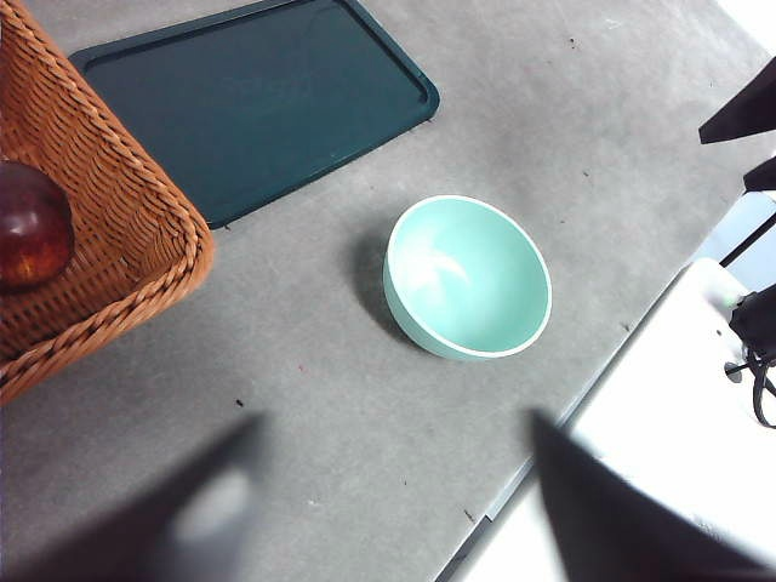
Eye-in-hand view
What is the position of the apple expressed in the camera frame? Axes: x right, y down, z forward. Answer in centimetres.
(-17.7, -3.6, 27.3)
